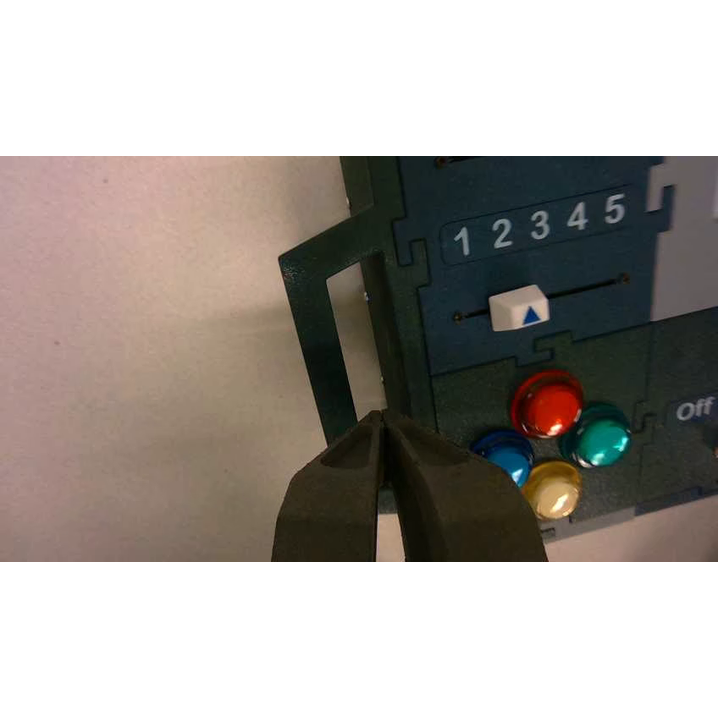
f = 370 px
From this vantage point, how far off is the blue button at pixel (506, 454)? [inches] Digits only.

6.1

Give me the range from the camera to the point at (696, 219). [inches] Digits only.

5.4

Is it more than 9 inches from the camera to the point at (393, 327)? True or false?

false

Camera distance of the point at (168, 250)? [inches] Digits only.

6.4

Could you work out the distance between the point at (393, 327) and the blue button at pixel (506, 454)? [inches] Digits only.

3.0

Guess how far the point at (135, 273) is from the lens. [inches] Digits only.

6.4

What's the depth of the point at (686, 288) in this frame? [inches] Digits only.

5.8

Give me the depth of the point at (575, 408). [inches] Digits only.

5.9

